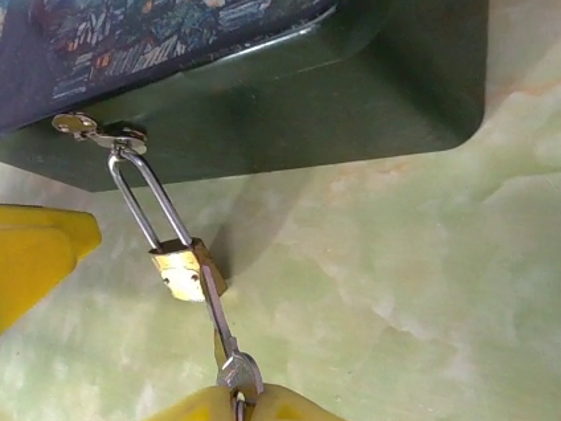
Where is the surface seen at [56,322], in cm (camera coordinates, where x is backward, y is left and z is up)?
(-30.1, 13.6, -6.8)

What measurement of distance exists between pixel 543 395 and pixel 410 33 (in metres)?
0.102

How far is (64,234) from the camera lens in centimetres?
16.0

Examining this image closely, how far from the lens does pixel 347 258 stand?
0.192 metres

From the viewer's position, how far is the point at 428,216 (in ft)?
0.584

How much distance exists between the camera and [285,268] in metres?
0.208

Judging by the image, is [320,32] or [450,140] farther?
[450,140]

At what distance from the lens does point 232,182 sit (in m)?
0.240

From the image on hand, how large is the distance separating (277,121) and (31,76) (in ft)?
0.371

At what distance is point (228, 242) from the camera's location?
0.231 m

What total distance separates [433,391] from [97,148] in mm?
157

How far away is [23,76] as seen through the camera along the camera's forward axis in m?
0.212

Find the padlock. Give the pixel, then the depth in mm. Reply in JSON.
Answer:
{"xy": [180, 269], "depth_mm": 216}

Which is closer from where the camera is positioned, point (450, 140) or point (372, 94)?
point (372, 94)

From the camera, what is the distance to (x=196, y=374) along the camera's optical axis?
0.728 ft

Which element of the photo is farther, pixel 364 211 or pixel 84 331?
pixel 84 331

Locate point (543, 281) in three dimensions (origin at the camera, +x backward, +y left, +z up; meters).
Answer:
(-0.152, -0.074, -0.020)

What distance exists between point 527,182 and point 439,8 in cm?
5.8

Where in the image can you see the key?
[232,352]
